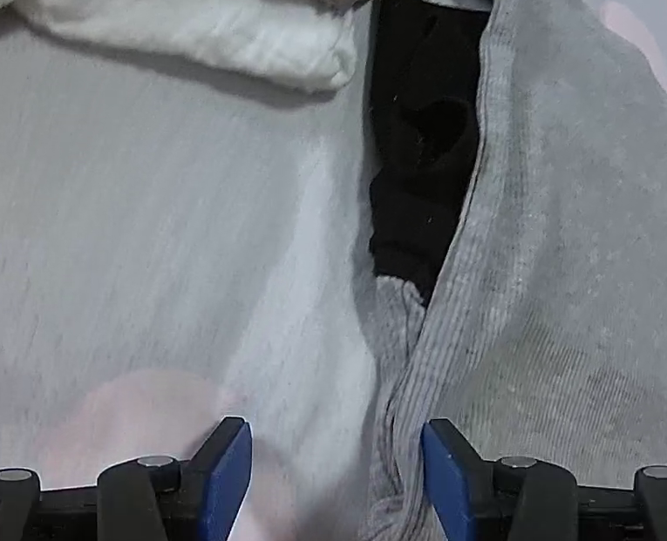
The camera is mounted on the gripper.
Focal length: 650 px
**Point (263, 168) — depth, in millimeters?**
184 millimeters

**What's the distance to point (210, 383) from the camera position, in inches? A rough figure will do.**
6 inches

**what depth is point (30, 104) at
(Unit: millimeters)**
152 millimeters

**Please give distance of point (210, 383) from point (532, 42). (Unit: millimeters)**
186 millimeters

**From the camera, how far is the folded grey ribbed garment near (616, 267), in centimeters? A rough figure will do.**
24 centimeters

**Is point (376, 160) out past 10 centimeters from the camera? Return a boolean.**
True

